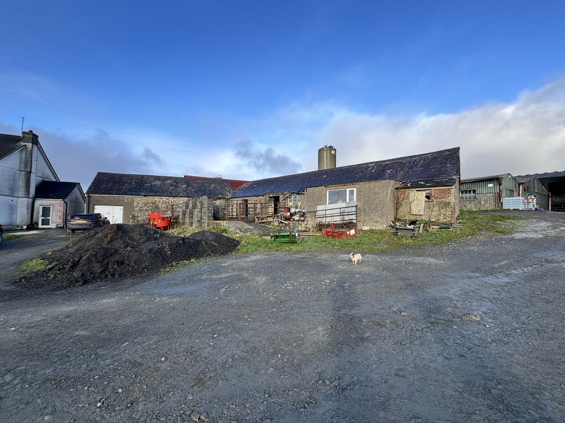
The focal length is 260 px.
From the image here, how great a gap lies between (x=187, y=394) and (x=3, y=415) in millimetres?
1606

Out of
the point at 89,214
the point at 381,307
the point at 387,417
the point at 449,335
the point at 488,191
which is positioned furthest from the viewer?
the point at 488,191

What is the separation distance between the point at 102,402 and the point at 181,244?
859 cm

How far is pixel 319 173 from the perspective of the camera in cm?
2569

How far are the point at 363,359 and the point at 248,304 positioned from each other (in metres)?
2.55

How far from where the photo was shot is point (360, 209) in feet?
51.6

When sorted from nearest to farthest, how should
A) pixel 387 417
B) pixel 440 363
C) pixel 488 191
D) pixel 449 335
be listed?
pixel 387 417
pixel 440 363
pixel 449 335
pixel 488 191

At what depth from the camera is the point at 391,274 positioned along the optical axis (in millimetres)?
6789

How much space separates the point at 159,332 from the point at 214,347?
1085 mm

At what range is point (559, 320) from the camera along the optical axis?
152 inches

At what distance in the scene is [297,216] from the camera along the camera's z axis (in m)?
19.5

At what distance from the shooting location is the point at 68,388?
9.01 ft

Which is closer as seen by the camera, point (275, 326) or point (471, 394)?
point (471, 394)

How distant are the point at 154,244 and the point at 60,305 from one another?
4.94m

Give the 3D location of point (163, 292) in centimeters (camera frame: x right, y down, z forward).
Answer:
(-284, 193, 624)

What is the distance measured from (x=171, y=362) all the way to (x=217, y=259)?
23.2 feet

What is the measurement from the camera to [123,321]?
14.6 feet

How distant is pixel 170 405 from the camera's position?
8.05 ft

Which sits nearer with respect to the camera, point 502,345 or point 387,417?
point 387,417

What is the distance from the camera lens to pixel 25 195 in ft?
75.0

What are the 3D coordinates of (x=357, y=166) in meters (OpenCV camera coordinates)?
(6.64, -3.96, 23.02)

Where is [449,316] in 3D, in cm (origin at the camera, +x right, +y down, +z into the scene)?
(263, 166, 412)
